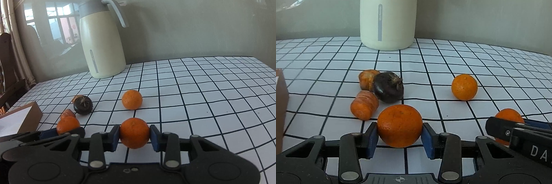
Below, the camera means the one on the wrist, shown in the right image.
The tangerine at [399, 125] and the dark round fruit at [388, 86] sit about 3 in from each other.
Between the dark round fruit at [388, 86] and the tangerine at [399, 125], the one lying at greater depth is the dark round fruit.
